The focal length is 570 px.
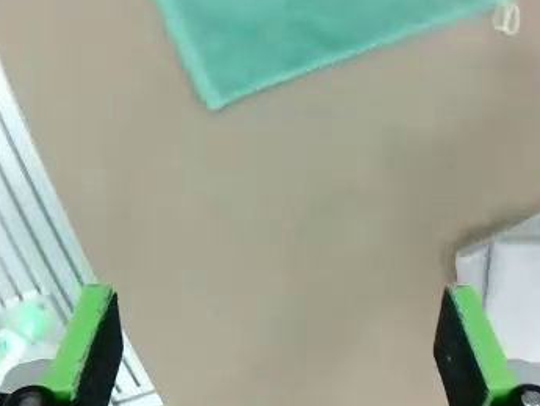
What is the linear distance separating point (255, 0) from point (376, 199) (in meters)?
0.229

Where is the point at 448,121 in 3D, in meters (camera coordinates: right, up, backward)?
(0.182, 0.081, -0.552)

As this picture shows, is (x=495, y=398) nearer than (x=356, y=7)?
Yes

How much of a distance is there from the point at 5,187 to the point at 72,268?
0.135 m

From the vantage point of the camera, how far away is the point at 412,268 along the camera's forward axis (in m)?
0.590

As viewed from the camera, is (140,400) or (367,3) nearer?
(367,3)

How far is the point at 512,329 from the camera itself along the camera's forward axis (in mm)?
594

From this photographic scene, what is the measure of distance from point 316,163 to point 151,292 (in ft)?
0.698

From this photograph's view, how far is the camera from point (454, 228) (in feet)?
1.914

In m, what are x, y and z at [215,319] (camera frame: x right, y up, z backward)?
(-0.057, -0.122, -0.583)

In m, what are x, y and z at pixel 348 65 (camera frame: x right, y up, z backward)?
(0.075, 0.131, -0.527)

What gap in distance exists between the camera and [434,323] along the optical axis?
0.611 metres

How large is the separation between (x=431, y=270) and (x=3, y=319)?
0.548 m

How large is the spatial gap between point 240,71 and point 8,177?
1.131 feet

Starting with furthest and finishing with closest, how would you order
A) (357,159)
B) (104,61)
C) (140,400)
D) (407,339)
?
1. (140,400)
2. (407,339)
3. (357,159)
4. (104,61)

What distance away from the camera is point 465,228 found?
0.585 m

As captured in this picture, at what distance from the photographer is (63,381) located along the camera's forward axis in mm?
105

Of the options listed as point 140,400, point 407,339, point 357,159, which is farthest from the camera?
point 140,400

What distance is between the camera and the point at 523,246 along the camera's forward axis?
1.859 ft

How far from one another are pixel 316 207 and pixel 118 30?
0.846ft

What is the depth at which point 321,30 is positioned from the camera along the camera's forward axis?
515 millimetres

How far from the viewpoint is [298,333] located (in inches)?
23.48
